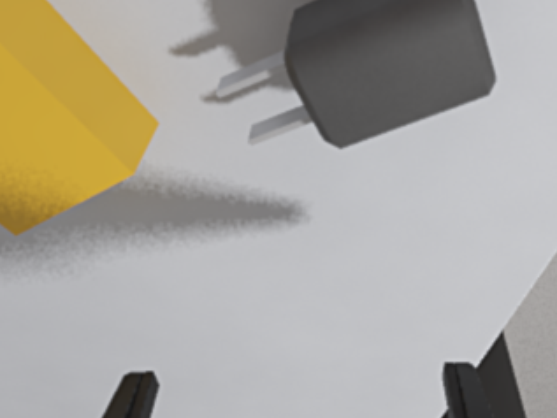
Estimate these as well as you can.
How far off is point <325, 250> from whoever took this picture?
about 16.0 centimetres
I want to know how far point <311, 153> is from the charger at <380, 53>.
about 5.1 centimetres
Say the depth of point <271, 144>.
about 13.7 centimetres
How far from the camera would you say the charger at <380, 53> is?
about 9.0 centimetres
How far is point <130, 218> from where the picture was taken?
about 15.9 centimetres
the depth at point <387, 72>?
about 9.2 centimetres
